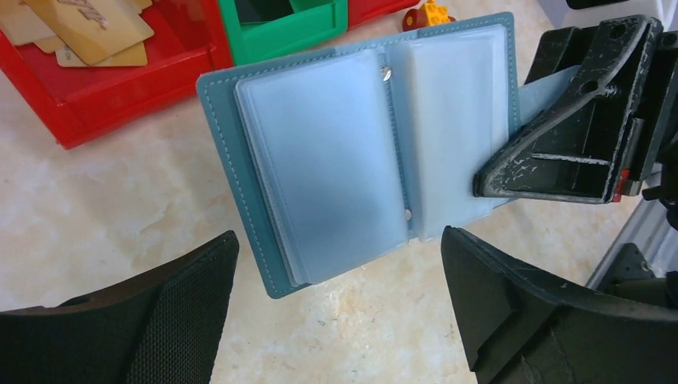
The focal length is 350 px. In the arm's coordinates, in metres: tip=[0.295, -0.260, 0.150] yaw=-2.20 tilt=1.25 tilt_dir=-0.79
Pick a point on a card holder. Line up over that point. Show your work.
Card holder: at (359, 127)
Going straight down, the gripper lands at: (338, 239)
Error right in the image ~ -0.002 m
Error up in the image ~ 0.043 m
Image right, in the arm's axes = (cos(yaw), sin(yaw)) = (cos(-2.20), sin(-2.20)) = (-0.589, -0.808)
Image up, in the arm's axes = (-sin(yaw), cos(yaw)) = (0.808, -0.589)
Move = error right * image right + error up * image up = -0.002 * (-0.589, -0.808) + 0.043 * (0.808, -0.589) = (0.036, -0.024) m
Goal = tip + move = (0.295, -0.260) + (0.036, -0.024) = (0.331, -0.284) m
Distance to move = sqrt(0.036**2 + (-0.024)**2) = 0.043 m
Lined up already (within 0.02 m)? 0.043 >= 0.02, so no
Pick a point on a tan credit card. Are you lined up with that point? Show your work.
Tan credit card: at (100, 27)
Going straight down, the gripper lands at: (338, 239)
Error right in the image ~ -0.140 m
Error up in the image ~ 0.162 m
Image right, in the arm's axes = (cos(yaw), sin(yaw)) = (cos(-2.20), sin(-2.20)) = (-0.589, -0.808)
Image up, in the arm's axes = (-sin(yaw), cos(yaw)) = (0.808, -0.589)
Move = error right * image right + error up * image up = -0.140 * (-0.589, -0.808) + 0.162 * (0.808, -0.589) = (0.213, 0.018) m
Goal = tip + move = (0.295, -0.260) + (0.213, 0.018) = (0.508, -0.242) m
Distance to move = sqrt(0.213**2 + 0.018**2) = 0.214 m
Lined up (within 0.02 m)? 0.214 >= 0.02, so no
